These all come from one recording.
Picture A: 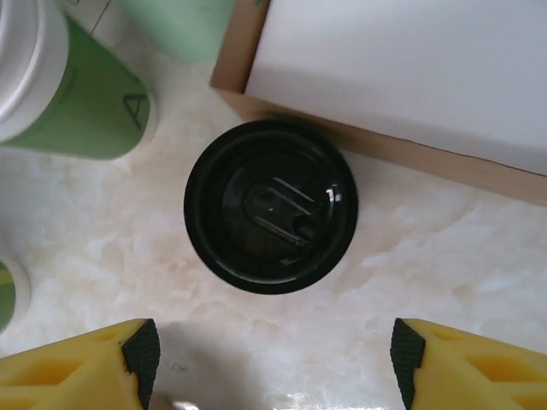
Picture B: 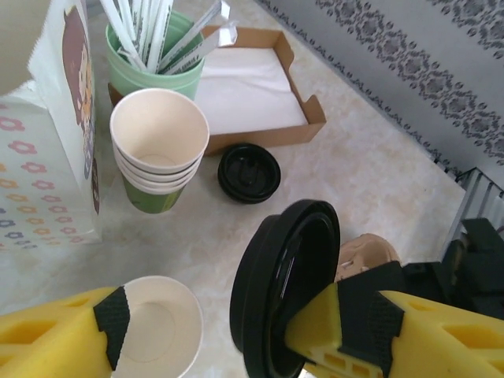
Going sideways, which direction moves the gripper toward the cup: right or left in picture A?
left
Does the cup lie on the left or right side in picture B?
left
